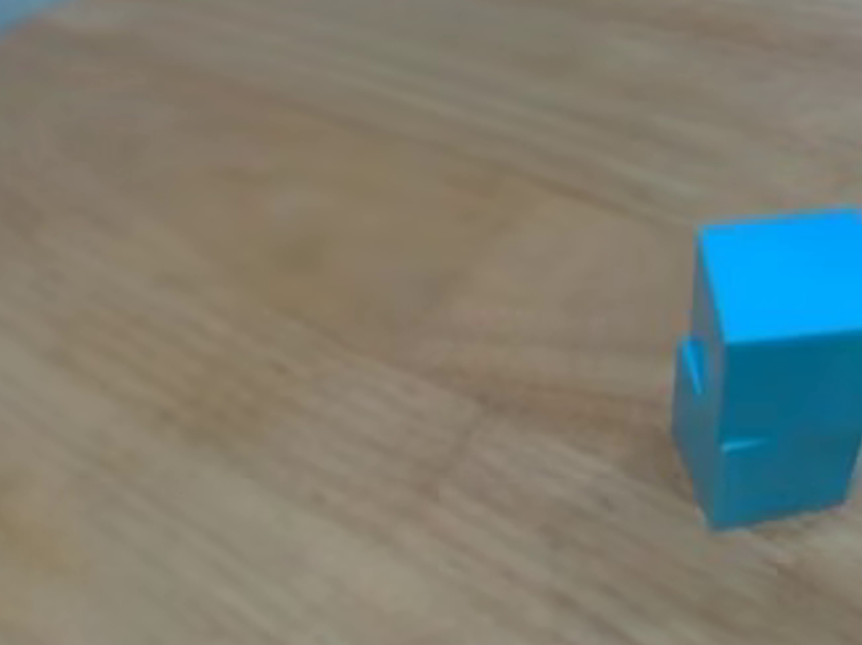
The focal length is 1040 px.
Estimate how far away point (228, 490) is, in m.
0.252
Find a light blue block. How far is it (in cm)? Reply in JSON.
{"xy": [794, 305], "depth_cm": 18.2}
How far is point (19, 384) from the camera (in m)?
0.285
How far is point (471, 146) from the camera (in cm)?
31.7
